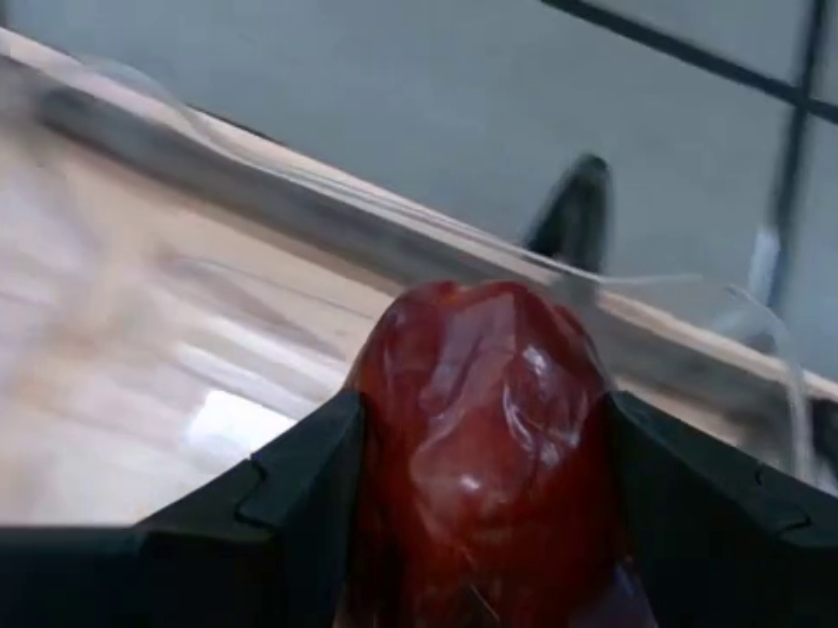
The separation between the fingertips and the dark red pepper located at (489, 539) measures 31 millimetres.
